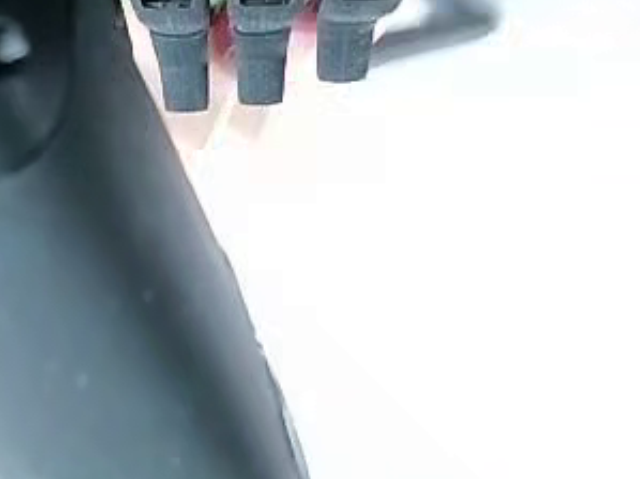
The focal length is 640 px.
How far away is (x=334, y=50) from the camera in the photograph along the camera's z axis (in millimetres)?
142

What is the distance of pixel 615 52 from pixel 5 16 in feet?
0.731

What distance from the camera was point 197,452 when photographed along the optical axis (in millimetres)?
83

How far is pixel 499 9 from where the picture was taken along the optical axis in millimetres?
240

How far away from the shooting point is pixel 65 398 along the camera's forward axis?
0.068m

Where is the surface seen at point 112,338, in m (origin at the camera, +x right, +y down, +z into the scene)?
(-0.022, 0.011, 0.067)

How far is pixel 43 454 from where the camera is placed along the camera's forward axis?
7.2 cm

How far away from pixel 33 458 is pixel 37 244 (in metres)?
0.030

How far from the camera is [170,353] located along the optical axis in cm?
7.3

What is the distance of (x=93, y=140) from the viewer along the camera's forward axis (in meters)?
0.058

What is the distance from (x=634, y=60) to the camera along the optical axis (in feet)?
0.751

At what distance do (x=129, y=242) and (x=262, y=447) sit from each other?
1.63 inches

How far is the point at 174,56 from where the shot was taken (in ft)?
0.443

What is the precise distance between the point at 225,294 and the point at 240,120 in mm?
133

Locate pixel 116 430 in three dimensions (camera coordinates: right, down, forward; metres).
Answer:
(-0.024, 0.022, 0.074)

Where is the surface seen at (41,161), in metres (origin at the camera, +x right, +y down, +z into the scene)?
(-0.025, -0.007, 0.054)

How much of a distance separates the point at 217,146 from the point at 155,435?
14.1cm
